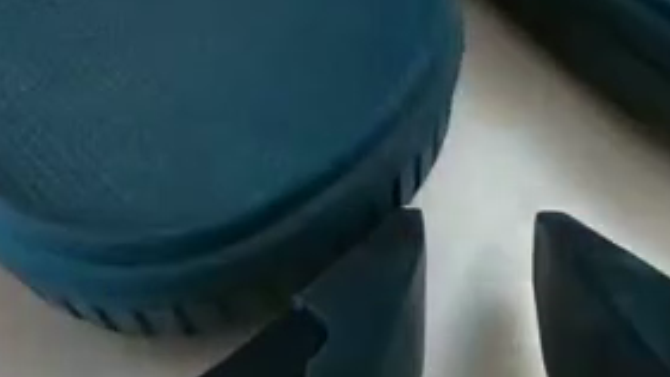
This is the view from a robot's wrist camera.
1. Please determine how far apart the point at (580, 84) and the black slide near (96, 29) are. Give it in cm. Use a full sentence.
A string stretched from the point at (580, 84) to the black slide near (96, 29) would measure 9.6 centimetres.
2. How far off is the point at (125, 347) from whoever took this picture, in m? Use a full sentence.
The point at (125, 347) has a depth from the camera of 0.126 metres.
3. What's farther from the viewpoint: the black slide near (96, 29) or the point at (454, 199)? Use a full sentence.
Comparing how far the black slide near (96, 29) and the point at (454, 199) are from the camera, the farther is the point at (454, 199).
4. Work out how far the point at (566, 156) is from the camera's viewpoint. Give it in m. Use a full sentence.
From where the picture was taken, the point at (566, 156) is about 0.149 metres away.
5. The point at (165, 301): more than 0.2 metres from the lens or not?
no
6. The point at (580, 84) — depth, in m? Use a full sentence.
The point at (580, 84) has a depth from the camera of 0.156 metres.
